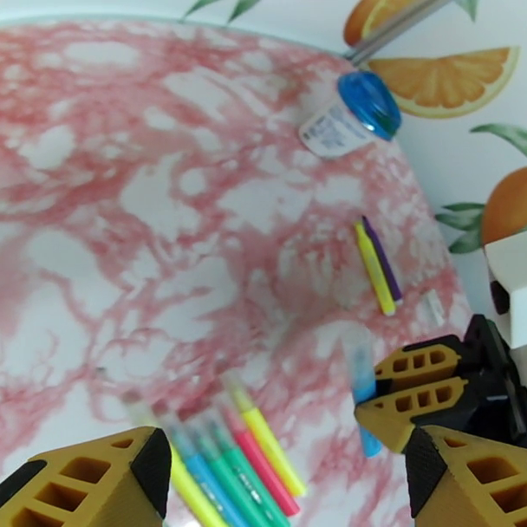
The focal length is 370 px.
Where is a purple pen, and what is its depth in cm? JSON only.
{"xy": [396, 293], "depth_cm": 45.2}
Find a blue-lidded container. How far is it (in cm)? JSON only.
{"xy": [362, 113], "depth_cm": 37.3}
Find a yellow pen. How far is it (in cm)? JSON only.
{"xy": [256, 423], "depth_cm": 27.0}
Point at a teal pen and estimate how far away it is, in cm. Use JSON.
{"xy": [220, 434], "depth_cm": 24.6}
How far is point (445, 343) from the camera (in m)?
0.212
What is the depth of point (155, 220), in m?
0.281
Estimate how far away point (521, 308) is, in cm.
13.7
